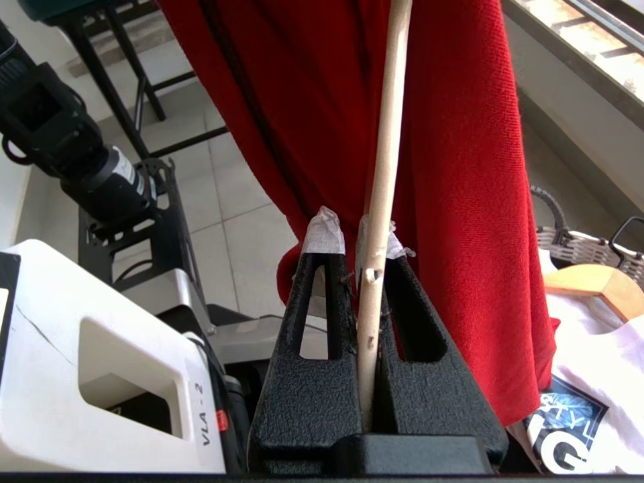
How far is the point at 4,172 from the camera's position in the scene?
1321 mm

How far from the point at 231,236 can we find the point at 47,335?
0.927 m

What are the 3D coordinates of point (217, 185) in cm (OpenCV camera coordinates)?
(-31.3, -16.9, 129.8)

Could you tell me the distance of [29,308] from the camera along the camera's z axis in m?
0.243

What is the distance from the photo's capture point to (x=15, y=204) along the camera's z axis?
4.304 ft

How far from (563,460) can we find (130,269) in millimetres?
541

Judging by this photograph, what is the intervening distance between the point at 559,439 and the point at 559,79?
79.3cm

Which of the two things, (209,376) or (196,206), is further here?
(196,206)

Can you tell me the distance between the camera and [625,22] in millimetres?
819

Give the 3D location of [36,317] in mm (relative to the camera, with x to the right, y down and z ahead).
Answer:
(-164, 44, 246)

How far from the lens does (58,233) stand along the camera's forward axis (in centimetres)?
136.9

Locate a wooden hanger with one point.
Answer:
(592, 285)

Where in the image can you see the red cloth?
(465, 202)

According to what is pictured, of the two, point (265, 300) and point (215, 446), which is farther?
point (265, 300)

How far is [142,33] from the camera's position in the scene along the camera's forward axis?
4.386 ft

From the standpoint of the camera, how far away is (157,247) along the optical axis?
55.3 centimetres

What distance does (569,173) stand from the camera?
1026 mm

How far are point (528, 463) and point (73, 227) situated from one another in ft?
4.514

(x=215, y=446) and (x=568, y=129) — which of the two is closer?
(x=215, y=446)
